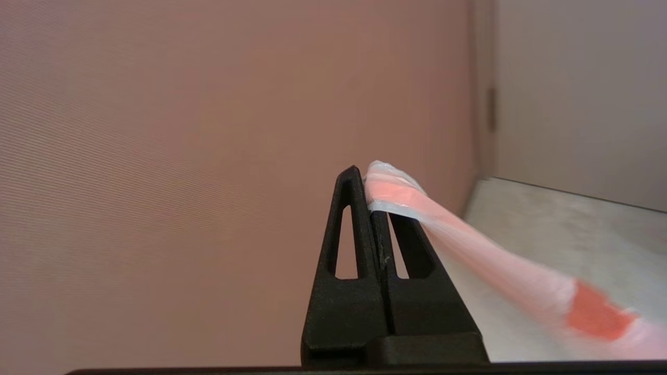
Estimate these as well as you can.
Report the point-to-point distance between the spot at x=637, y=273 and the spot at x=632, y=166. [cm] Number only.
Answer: 25.0
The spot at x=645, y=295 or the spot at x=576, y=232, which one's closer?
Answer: spot at x=645, y=295
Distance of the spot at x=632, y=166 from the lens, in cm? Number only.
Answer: 78.9
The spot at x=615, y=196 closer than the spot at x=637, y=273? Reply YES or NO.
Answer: NO
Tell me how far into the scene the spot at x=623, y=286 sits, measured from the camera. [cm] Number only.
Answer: 71.7
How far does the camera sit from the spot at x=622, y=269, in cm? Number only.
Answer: 74.3
